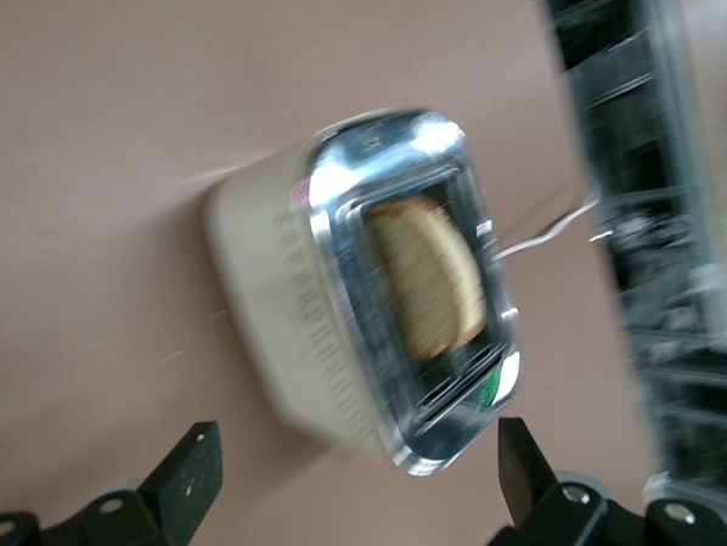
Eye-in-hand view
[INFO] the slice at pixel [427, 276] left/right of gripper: right
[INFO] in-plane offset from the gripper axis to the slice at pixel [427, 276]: 3 centimeters right, then 3 centimeters up
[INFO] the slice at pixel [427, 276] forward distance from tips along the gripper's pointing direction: 14 centimeters
